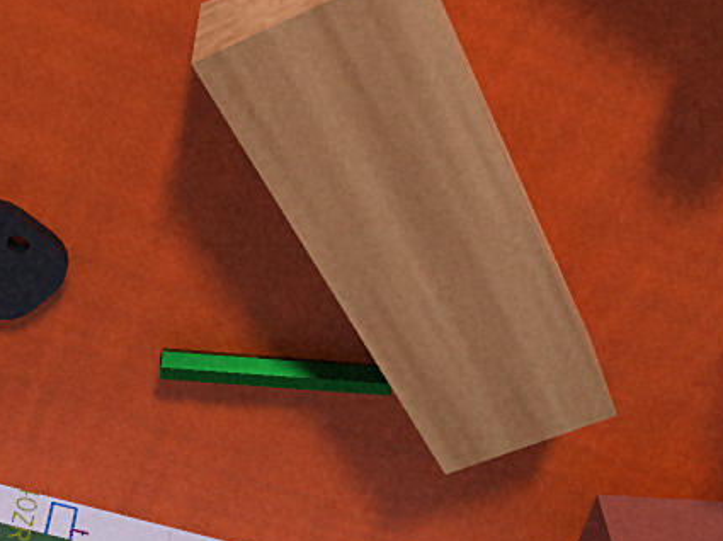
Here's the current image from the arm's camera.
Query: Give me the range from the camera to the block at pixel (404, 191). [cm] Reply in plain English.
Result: 16.6 cm from the camera.
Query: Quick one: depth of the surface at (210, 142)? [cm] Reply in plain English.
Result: Its depth is about 18.3 cm.
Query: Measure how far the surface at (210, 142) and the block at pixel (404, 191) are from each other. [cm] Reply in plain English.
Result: 3.8 cm or so.
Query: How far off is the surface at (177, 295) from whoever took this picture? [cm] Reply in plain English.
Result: Its depth is about 20.3 cm.
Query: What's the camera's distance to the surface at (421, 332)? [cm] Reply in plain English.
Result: The surface at (421, 332) sits about 18.4 cm away.
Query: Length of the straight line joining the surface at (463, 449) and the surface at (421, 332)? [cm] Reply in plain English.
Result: My estimate is 3.1 cm.
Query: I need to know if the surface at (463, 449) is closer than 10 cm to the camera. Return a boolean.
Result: False
